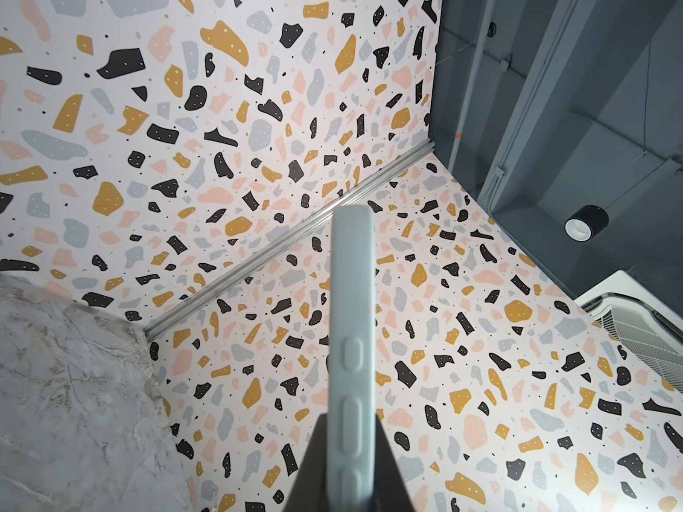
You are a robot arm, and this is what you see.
If I'm looking through this camera, how far away is the surface at 239,496 in mm? Digits only.

593

What's the camera's distance to the pale grey-white soft phone case at 351,331 in mm? Digits only.

65

Roughly how far is the surface at 239,496 from the pale grey-white soft phone case at 351,331 in the actual scene in mm? Digits only.

733

From the viewpoint of this shot, is the surface at 67,88 under 900 mm away?

yes

What's the distance between the surface at 631,113 and the surface at 67,88 in mm? Digits only.

2911

